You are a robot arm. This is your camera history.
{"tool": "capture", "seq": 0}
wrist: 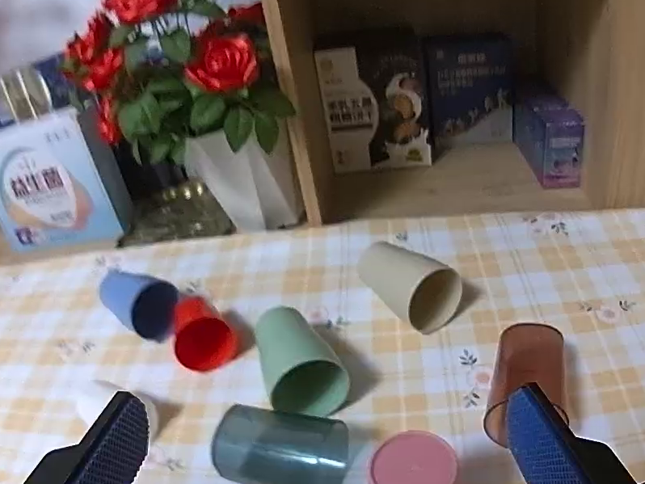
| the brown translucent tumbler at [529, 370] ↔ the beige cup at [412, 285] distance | 14 cm |
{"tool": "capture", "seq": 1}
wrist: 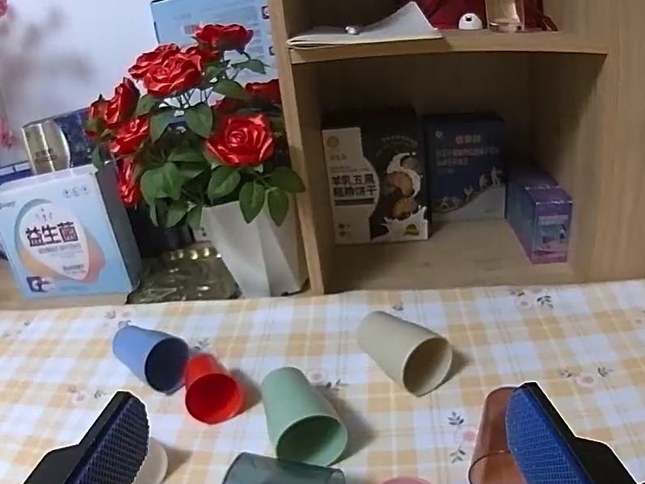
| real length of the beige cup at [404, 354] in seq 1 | 12 cm |
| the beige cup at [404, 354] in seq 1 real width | 6 cm |
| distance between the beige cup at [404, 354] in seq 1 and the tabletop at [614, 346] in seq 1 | 29 cm |
